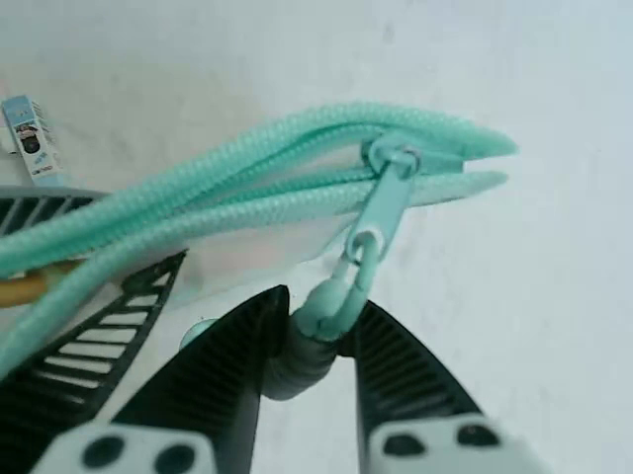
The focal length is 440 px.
### Quick one: depth of the spot at column 304, row 83? Give it in meters. No need to be exact. Just the number.
0.29

### Is it the case that the spot at column 159, row 57 lies farther from the camera than the spot at column 244, row 346?
yes

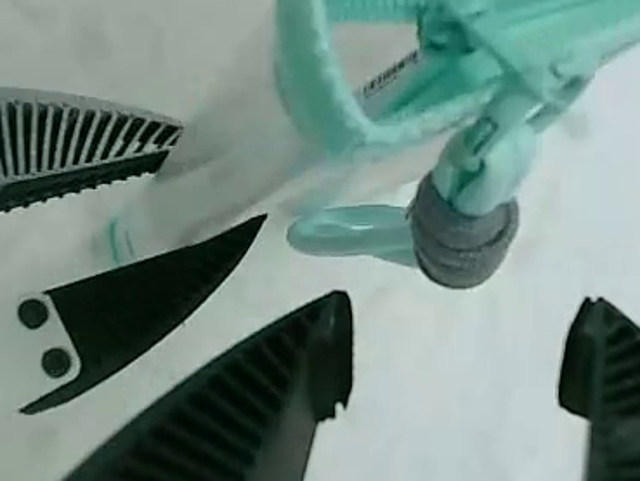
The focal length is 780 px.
### Quick one: depth of the spot at column 503, row 421? Give it in meters. No need to be exact. Just the number.
0.31

### Is it the case that the spot at column 417, row 308 lies farther from the camera than the spot at column 285, row 452?
yes

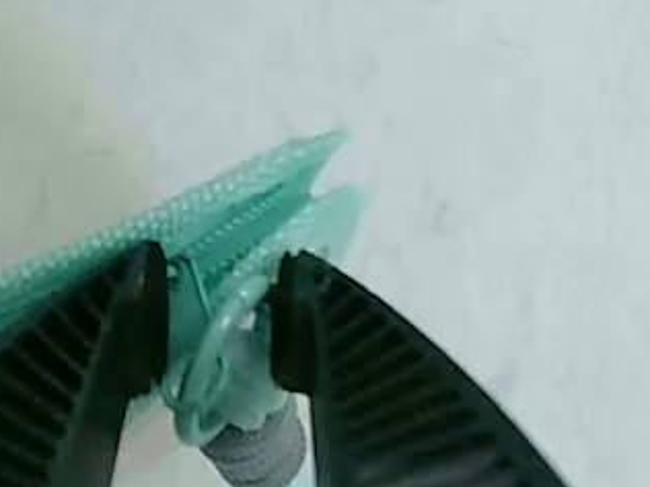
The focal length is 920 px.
### Quick one: depth of the spot at column 202, row 383? Give it in meters. No need to be exact. Just the number.
0.14

### Is it the case that the spot at column 62, row 206 lies farther from the camera than the spot at column 179, row 239?
yes

